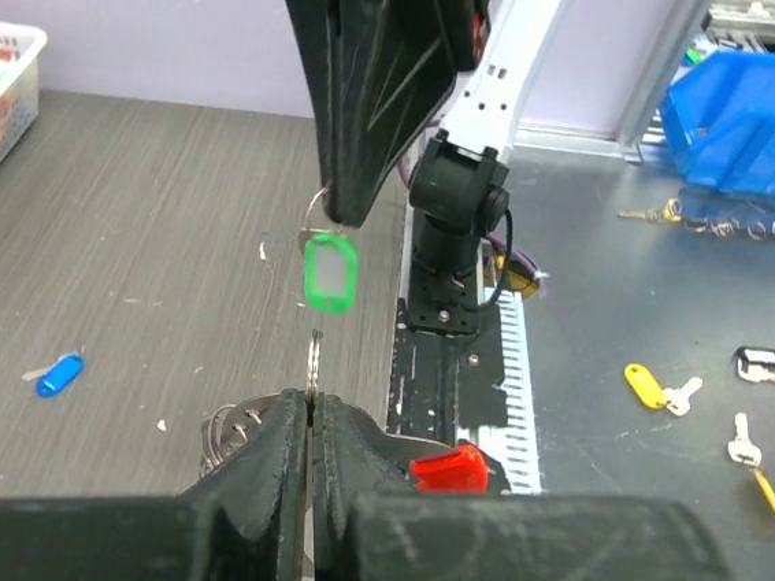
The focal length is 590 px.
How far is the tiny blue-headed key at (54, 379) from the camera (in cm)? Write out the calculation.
Physical span ~ 4.7 cm
Edge pixels: (40, 393), (80, 356)
Span in pixels = sqrt((80 - 40)**2 + (393 - 356)**2) = 54 px
Distance = focal length * physical span / span in pixels = 590 * 4.7 / 54 = 51.4 cm
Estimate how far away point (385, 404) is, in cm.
52.8
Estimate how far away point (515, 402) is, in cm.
53.2
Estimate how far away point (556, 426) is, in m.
0.516
